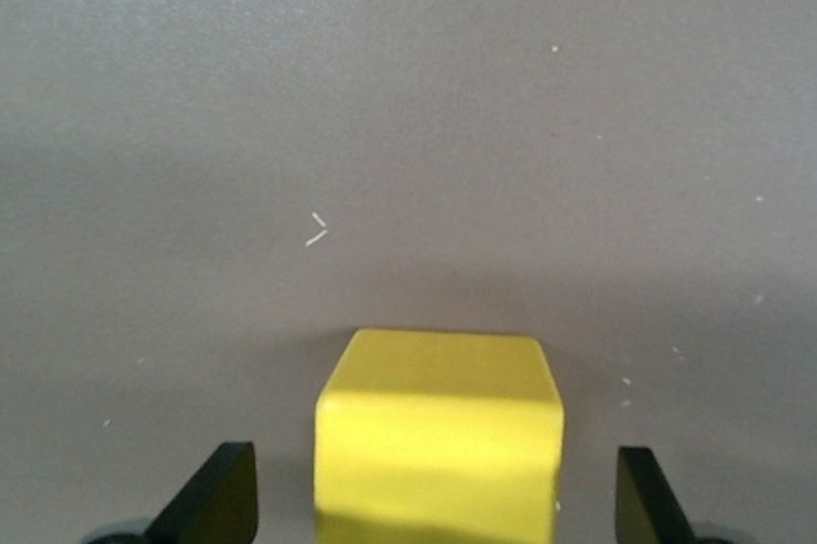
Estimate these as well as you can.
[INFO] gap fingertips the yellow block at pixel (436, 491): 2.7 centimeters
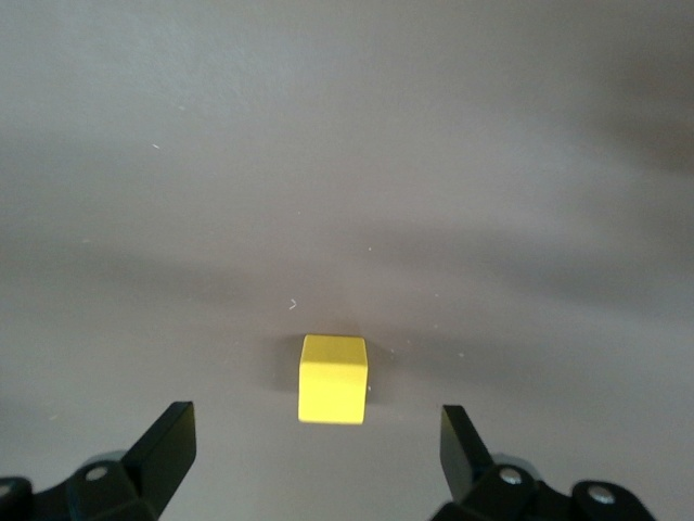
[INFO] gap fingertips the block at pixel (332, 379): 14.8 centimeters
